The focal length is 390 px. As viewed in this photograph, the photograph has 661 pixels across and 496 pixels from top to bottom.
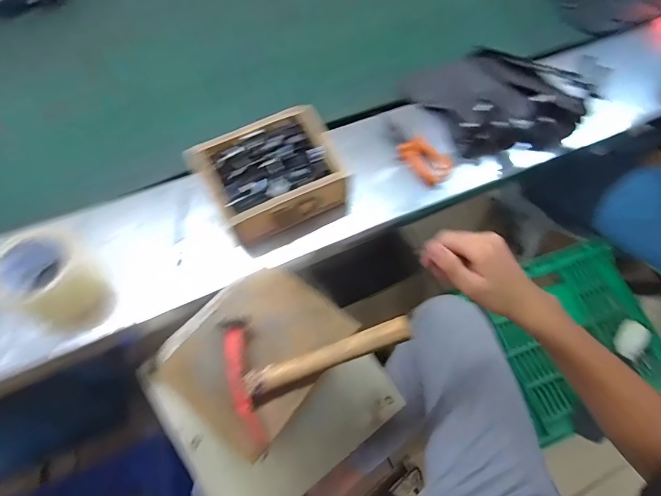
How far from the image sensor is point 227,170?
1.879ft

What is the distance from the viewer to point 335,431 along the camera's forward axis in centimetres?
54.8

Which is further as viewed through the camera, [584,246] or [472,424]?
[584,246]

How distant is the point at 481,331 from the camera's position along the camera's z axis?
2.025 ft

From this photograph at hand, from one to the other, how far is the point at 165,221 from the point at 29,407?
0.886 metres

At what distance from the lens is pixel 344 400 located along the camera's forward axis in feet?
1.847

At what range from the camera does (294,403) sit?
17.71 inches

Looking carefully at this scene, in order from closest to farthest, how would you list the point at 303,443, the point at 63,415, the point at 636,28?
the point at 303,443
the point at 636,28
the point at 63,415

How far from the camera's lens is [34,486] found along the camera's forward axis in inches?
44.20

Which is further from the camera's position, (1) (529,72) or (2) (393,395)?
(1) (529,72)

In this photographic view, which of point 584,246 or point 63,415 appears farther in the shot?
point 63,415

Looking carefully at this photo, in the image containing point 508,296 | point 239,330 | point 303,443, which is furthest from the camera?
point 303,443

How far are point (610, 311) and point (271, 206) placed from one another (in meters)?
0.673

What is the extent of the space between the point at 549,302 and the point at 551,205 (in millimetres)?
597

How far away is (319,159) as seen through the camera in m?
0.569

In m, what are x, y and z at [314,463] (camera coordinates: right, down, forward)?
(-0.019, 0.289, 0.535)

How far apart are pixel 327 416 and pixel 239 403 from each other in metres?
0.170

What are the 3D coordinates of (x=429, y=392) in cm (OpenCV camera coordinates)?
(16.3, 23.7, 63.1)

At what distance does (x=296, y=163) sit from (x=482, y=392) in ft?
1.418

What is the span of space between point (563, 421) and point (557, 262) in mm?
307

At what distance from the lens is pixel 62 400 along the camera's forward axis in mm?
1135

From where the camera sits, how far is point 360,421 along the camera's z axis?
0.560 metres

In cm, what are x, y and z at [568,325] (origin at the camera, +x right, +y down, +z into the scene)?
(25.2, 8.2, 39.1)
